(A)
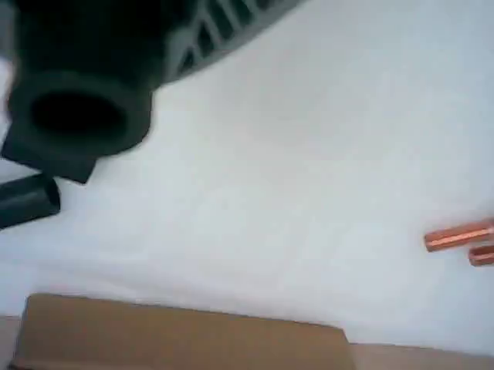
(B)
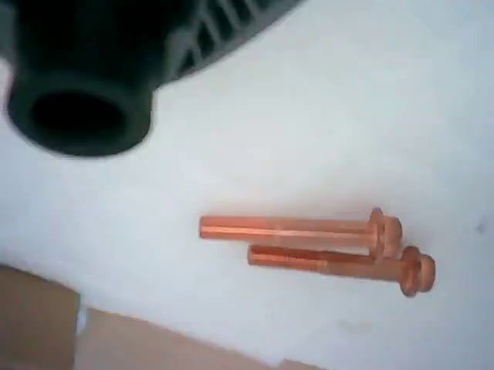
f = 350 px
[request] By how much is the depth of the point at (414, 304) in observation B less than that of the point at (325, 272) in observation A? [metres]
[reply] 0.061
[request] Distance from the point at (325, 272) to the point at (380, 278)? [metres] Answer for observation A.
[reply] 0.042
